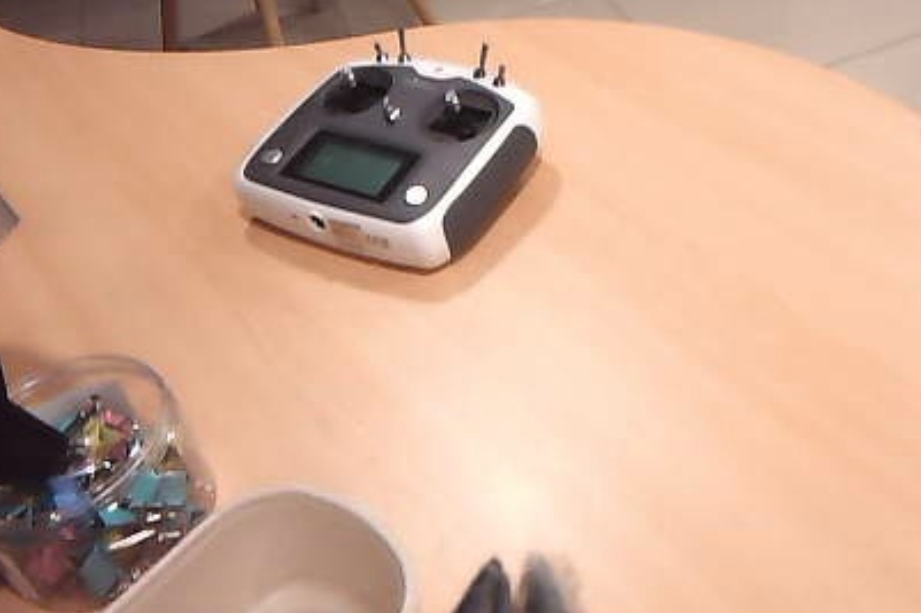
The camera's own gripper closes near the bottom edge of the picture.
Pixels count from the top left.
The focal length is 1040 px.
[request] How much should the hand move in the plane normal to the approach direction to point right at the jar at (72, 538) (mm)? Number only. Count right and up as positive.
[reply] (-227, -290)
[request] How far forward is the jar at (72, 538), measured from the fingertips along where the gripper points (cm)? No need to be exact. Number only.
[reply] 24
